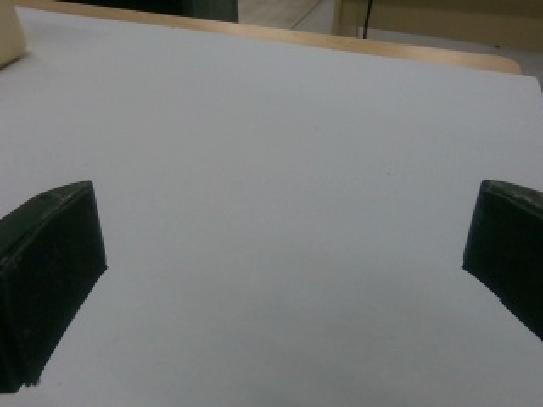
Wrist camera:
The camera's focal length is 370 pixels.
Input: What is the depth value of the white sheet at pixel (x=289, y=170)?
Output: about 25.3 cm
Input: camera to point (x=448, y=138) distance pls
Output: about 28.0 cm
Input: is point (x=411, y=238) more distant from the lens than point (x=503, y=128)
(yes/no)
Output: no
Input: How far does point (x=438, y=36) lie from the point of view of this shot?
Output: about 146.0 cm
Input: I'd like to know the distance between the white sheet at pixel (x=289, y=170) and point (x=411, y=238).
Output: about 9.0 cm
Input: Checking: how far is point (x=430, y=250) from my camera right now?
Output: about 20.2 cm
